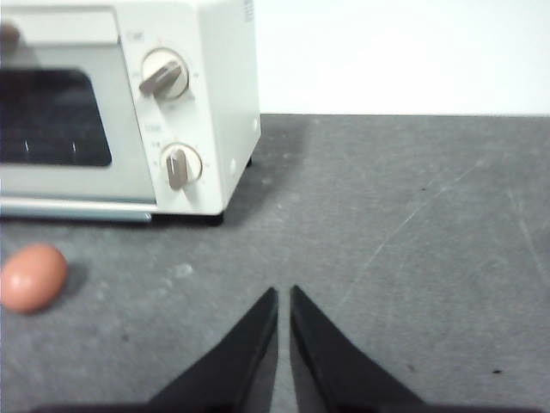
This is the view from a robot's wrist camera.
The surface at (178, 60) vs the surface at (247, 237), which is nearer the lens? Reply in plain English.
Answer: The surface at (178, 60), by the look of it.
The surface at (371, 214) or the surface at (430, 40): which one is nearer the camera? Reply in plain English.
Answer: The surface at (371, 214) is in front.
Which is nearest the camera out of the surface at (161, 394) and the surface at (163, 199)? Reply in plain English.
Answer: That's the surface at (161, 394).
